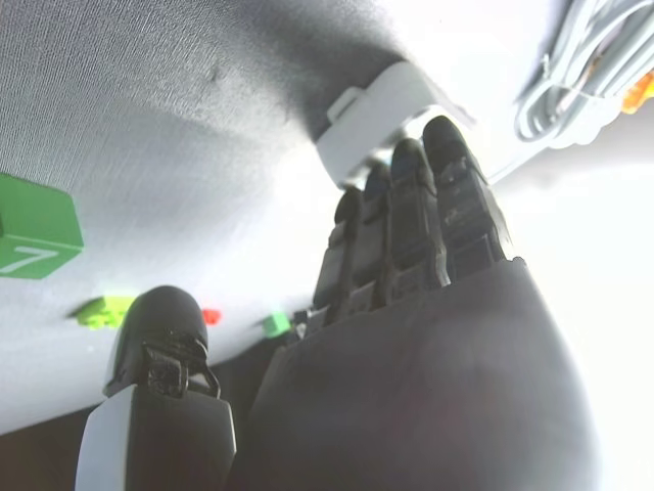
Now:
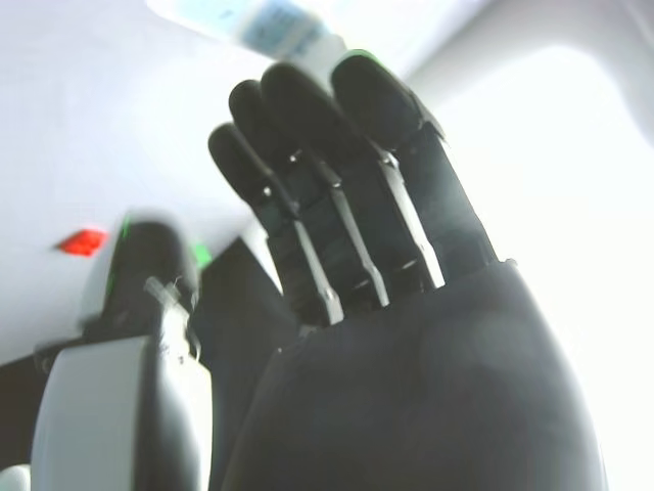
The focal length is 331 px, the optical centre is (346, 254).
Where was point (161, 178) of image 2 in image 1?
[280, 266]
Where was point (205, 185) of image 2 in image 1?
[310, 268]
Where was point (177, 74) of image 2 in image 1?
[325, 199]
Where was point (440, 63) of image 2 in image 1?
[537, 167]
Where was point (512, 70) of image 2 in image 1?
[613, 181]
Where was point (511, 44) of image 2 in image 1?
[614, 158]
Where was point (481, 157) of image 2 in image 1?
[574, 256]
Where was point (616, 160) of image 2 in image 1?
out of view
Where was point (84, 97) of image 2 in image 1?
[254, 221]
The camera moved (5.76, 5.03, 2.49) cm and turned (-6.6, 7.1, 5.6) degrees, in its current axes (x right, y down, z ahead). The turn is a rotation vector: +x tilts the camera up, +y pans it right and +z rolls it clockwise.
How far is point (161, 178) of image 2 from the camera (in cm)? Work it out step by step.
Match in image 1: (280, 266)
Lens distortion: small
Without the rotation = (280, 266) rotated by (6.6, -7.1, -5.6) degrees = (236, 236)
Disparity in x = 236 - 161 = 75 px
Pixels from centre = 236 - 346 = -110 px
Depth = (focal length * move right - pixels from centre * move ahead) / disparity = (331 * 5.76 - (-110) * 2.49) / 75 = (1906.56 - (-273.9)) / 75 = 2180.46 / 75 = 29.1 cm
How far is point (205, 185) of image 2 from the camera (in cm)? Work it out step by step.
Match in image 1: (310, 268)
Lens distortion: small
Without the rotation = (310, 268) rotated by (6.6, -7.1, -5.6) degrees = (267, 235)
Disparity in x = 267 - 205 = 62 px
Pixels from centre = 267 - 346 = -79 px
Depth = (focal length * move right - pixels from centre * move ahead) / disparity = (331 * 5.76 - (-79) * 2.49) / 62 = (1906.56 - (-196.71)) / 62 = 2103.27 / 62 = 33.9 cm
